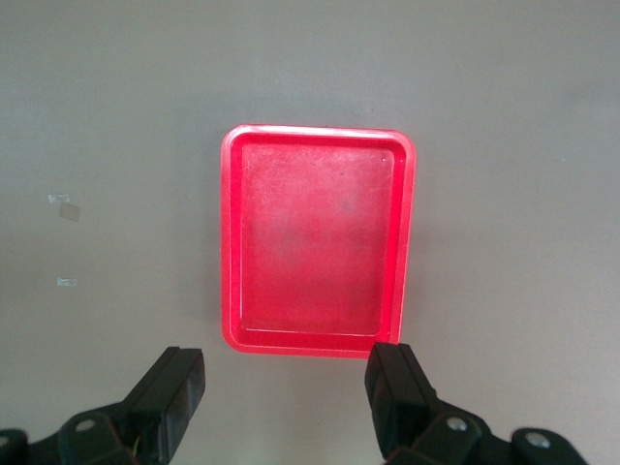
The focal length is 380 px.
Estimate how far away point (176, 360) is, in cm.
14.7
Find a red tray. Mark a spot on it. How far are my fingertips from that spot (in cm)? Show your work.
Where the fingertips would meet: at (287, 370), depth ≈ 16.4 cm
Red tray: at (317, 199), depth ≈ 54.9 cm
Ahead = object depth - fingertip depth = 54.9 - 16.4 = 38.5 cm
Right of the fingertips ≈ 1.8 cm
Down from the fingertips ≈ -11.1 cm
Distance = √(ahead² + right² + down²) = √(38.5² + 1.8² + (-11.1)²) = 40.1 cm
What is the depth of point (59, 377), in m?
0.617
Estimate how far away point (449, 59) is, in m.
0.509
